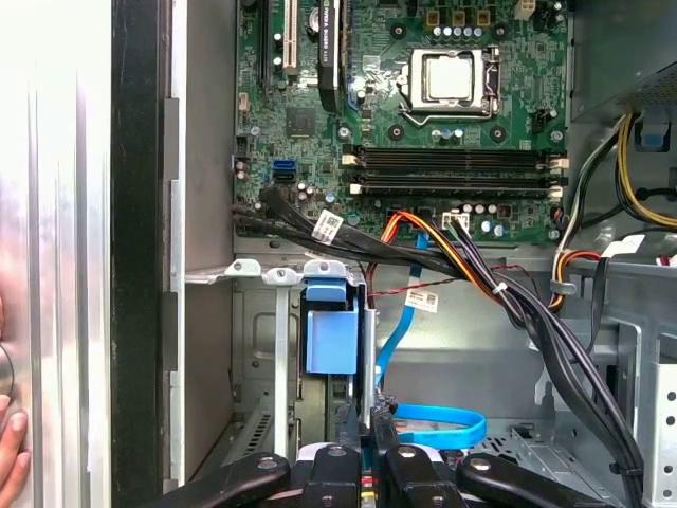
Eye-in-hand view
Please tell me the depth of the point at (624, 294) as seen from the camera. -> about 23.9 centimeters
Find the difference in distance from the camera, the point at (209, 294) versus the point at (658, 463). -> about 10.7 centimeters
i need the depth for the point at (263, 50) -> about 30.2 centimeters
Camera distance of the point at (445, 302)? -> about 33.2 centimeters
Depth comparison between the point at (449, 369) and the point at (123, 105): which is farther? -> the point at (449, 369)
